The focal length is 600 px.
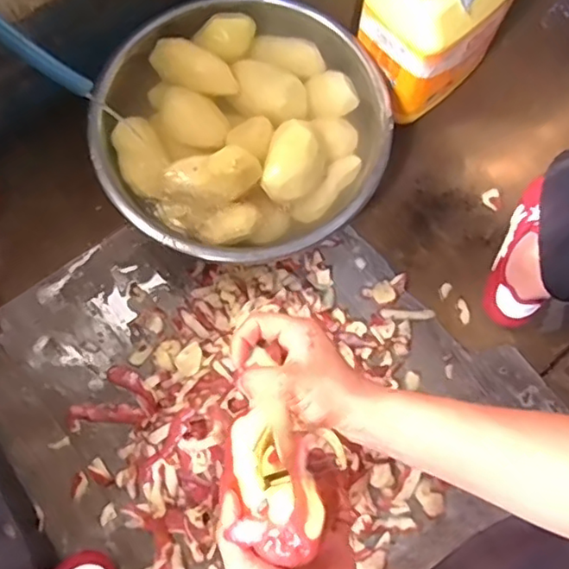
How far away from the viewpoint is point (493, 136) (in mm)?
962

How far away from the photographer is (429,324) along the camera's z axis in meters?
0.845

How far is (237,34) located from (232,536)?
679 mm

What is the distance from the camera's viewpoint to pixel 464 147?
3.098 ft

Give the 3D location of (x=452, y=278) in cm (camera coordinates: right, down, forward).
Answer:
(24.4, -0.8, 86.8)

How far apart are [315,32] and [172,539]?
70.1 centimetres

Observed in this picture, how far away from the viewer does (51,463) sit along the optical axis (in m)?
0.780

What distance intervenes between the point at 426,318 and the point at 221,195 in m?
0.333

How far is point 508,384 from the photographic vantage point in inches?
32.33

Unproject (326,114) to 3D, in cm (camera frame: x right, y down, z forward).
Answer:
(5.8, -22.9, 82.4)

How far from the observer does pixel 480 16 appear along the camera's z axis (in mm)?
749

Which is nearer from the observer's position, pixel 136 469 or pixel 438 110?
pixel 136 469

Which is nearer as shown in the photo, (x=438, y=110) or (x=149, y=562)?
(x=149, y=562)

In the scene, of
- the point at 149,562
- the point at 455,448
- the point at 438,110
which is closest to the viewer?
the point at 455,448

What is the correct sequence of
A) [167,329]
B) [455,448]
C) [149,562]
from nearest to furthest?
1. [455,448]
2. [149,562]
3. [167,329]

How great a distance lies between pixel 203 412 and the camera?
770mm

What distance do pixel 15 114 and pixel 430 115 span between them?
1.945 ft

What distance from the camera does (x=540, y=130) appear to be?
3.217ft

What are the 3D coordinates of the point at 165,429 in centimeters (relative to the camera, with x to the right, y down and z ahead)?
(-15.7, 19.2, 78.6)

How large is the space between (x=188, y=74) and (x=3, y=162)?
0.955 feet

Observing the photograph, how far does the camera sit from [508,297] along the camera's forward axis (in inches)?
30.94

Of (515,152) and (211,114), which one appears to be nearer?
(211,114)

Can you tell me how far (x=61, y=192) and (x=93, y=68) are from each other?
0.177m
